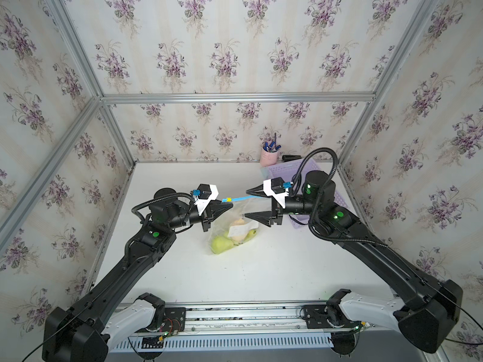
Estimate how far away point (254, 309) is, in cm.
78.0
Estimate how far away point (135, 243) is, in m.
0.527
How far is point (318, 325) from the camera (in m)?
0.733
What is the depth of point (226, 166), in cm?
122.8
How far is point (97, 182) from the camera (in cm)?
97.3
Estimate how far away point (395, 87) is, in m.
0.896
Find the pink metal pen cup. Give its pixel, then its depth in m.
(267, 158), 1.150 m
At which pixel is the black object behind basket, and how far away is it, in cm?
(286, 158), 124.4 cm
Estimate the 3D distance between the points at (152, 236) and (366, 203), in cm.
100.8
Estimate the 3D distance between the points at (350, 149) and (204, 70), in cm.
85.1
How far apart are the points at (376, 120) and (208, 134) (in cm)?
79.1
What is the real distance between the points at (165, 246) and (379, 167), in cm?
97.4
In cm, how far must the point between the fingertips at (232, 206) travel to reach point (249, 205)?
6.6
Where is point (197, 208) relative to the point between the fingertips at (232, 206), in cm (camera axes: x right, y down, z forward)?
-9.8, 0.2, -4.9
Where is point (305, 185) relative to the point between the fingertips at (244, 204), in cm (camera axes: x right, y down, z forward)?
14.4, -5.3, -8.2
